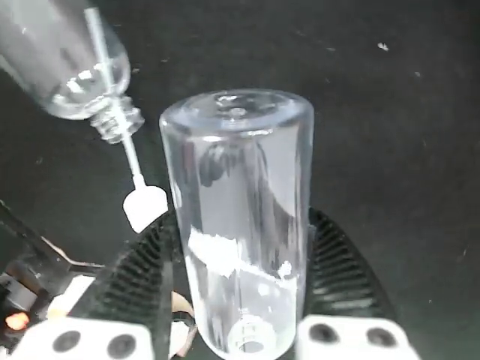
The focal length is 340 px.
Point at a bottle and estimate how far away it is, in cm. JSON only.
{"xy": [47, 52], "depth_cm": 12.9}
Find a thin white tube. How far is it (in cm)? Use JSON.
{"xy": [92, 15], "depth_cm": 13.5}
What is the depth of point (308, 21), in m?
0.139
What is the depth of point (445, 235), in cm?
19.2
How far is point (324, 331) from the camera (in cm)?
7.8
